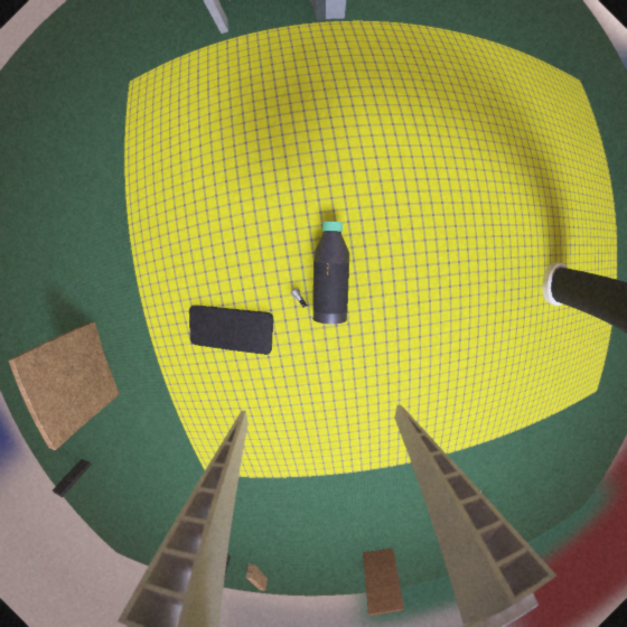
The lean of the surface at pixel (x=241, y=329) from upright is 90 deg.
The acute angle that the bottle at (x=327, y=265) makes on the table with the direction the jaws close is 89 deg.
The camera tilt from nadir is 14 deg.
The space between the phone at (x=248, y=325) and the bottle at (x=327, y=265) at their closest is 6.8 centimetres.
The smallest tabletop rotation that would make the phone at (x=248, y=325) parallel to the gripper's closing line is 6 deg.
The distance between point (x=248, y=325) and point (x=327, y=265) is 16.9 centimetres.
